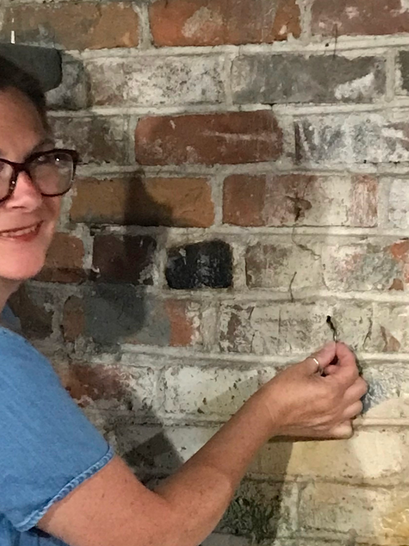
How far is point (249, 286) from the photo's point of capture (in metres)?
1.29

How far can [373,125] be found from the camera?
122 cm

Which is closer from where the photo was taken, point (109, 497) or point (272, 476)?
point (109, 497)

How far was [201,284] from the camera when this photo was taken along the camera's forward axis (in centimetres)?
131

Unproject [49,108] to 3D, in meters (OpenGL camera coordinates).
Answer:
(-0.22, 0.23, -1.38)

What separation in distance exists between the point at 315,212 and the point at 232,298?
16cm

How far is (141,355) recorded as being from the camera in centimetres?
135

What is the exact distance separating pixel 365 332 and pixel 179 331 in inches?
10.2

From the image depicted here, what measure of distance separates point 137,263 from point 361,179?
1.10ft

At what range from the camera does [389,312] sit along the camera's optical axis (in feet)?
4.03

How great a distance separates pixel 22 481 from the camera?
92cm

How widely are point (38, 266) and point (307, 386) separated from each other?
1.19 feet

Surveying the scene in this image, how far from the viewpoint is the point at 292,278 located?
1.27 m

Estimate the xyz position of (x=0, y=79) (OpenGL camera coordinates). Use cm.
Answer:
(-23, 21, -109)

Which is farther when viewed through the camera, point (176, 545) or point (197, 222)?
point (197, 222)

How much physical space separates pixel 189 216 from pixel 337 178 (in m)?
0.21

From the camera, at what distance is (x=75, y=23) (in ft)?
4.48

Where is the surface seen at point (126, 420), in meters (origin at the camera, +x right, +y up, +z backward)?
(-0.11, -0.21, -1.37)

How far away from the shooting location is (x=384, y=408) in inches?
48.6

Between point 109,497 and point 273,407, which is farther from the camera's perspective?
point 273,407

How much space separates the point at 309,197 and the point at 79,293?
1.20 feet
